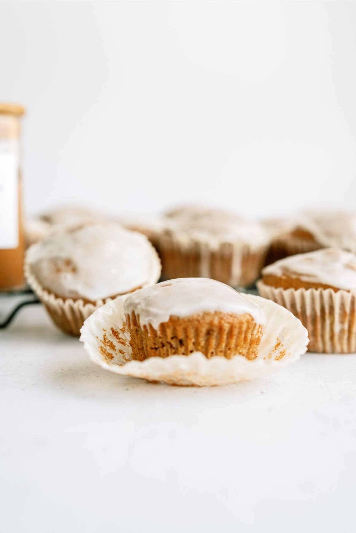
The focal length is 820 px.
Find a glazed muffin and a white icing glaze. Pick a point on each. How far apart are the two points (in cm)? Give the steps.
Glazed muffin: at (192, 320), depth ≈ 40.2 cm
White icing glaze: at (188, 301), depth ≈ 40.6 cm
Difference across the image ≈ 1.0 cm
Depth difference = 40.6 − 40.2 = 0.4 cm
Straight-line distance = √(difference across the image² + depth difference²) = √(1.0² + 0.4²) = 1.1 cm
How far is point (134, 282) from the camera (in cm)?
51.8
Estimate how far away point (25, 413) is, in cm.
37.8
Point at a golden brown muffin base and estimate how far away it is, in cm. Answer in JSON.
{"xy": [196, 336], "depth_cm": 40.7}
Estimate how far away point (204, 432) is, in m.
0.36
